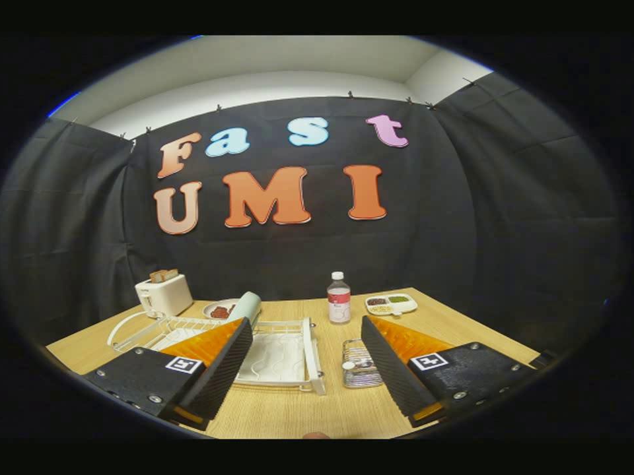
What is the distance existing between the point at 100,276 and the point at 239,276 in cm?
91.3

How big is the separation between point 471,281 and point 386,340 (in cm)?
94.8

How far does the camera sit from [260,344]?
1.481ft

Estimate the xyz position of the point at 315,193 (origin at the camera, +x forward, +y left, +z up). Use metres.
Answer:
(0.805, 0.003, 0.164)

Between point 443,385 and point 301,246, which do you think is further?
point 301,246

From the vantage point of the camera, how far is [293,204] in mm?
807

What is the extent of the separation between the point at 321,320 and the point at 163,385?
0.572 meters

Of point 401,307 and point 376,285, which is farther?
point 376,285

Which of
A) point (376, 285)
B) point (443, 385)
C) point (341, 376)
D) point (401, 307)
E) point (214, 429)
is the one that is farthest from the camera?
point (376, 285)

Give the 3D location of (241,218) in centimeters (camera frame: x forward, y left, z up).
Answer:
(81.4, 28.9, 8.2)

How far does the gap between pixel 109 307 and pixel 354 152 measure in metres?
1.483

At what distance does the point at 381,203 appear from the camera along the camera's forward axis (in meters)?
0.798

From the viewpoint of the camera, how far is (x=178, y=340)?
17.25 inches

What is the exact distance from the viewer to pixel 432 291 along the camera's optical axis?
0.781 metres

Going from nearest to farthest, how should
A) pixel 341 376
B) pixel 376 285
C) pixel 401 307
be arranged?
pixel 341 376
pixel 401 307
pixel 376 285

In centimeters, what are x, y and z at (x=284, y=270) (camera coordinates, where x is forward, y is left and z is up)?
(80.2, 12.2, -12.2)

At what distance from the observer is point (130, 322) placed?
0.517 meters

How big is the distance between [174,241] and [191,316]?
0.407 meters

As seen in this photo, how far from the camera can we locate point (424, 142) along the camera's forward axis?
804 mm

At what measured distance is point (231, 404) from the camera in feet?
0.820

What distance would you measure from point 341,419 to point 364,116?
998 mm

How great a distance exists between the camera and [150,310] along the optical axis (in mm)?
562

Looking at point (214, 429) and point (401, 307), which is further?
point (401, 307)
